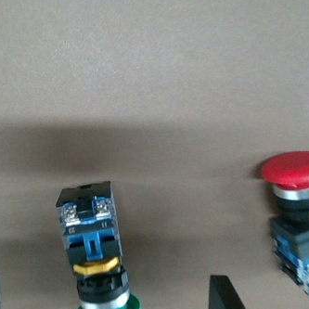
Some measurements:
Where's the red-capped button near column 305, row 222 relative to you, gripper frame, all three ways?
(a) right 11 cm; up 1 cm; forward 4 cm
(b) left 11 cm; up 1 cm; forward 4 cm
(a)

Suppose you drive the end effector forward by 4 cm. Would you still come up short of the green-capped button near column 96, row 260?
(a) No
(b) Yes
(a)

